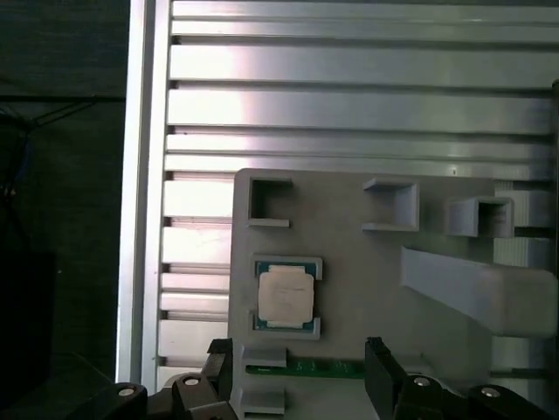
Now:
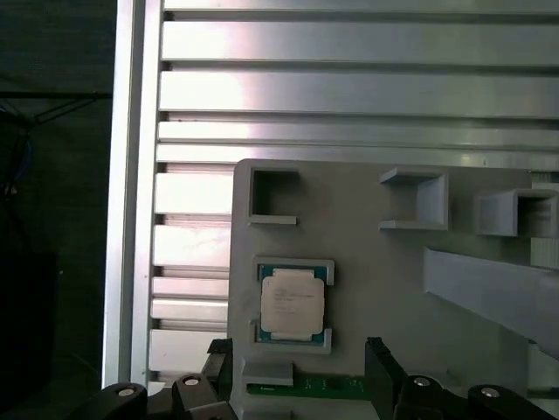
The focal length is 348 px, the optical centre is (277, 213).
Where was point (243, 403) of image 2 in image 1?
[242, 384]
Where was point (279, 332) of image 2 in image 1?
[274, 321]
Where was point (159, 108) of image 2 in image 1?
[167, 123]
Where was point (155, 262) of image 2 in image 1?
[163, 260]
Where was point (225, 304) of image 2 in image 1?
[226, 297]
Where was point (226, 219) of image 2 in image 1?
[227, 221]
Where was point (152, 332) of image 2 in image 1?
[161, 322]
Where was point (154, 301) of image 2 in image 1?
[162, 295]
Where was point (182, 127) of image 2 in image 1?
[188, 139]
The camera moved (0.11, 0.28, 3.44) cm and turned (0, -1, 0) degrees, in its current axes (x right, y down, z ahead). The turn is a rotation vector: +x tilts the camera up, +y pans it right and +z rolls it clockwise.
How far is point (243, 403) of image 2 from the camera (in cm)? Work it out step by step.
Same point in image 1: (242, 384)
Lens distortion: small
With the camera's turn undone = (242, 384) rotated by (0, 1, 0) degrees = (248, 384)
Disparity in y = 384 − 403 = -19 px
Pixels from centre = 384 − 213 = 171 px
Depth = (focal length × move down − pixels from centre × move ahead) / disparity = (348 × 0.28 − 171 × 3.44) / (-19) = (97.44 − 588.24) / (-19) = -490.8 / (-19) = 25.8 cm
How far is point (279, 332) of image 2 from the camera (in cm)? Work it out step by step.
Same point in image 1: (274, 321)
Lens distortion: small
With the camera's turn undone = (274, 321) rotated by (0, 1, 0) degrees = (280, 321)
Disparity in y = 321 − 332 = -11 px
Pixels from centre = 321 − 213 = 108 px
Depth = (focal length × move down − pixels from centre × move ahead) / disparity = (348 × 0.28 − 108 × 3.44) / (-11) = (97.44 − 371.52) / (-11) = -274.08 / (-11) = 24.9 cm
